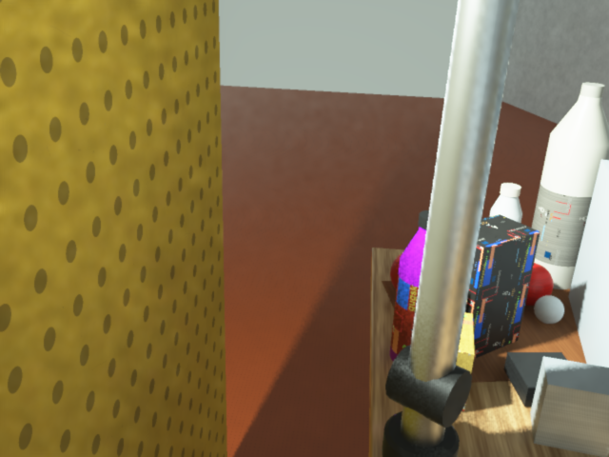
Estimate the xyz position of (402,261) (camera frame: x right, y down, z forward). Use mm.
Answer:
(117, 39, 736)

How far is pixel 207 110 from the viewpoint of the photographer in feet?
3.12

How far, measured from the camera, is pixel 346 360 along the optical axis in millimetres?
1806

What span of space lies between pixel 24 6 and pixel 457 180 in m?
0.34

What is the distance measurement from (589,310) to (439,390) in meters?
0.36

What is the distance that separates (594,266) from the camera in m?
0.83

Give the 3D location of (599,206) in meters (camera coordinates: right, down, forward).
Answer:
(0.399, -0.030, 0.840)

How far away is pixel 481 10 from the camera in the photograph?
17.70 inches

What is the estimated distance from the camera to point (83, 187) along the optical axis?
53.8cm

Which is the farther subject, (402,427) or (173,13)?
(173,13)

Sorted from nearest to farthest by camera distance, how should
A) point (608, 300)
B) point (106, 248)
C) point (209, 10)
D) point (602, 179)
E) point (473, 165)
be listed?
point (473, 165) < point (106, 248) < point (608, 300) < point (602, 179) < point (209, 10)

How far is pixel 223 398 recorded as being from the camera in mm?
1247

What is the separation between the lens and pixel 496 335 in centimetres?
80.6

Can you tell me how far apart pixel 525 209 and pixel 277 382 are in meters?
1.75

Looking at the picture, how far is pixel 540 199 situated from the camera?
958 mm

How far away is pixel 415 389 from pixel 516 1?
34.4 cm

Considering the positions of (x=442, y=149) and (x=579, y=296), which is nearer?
(x=442, y=149)

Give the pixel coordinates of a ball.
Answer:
(549,309)
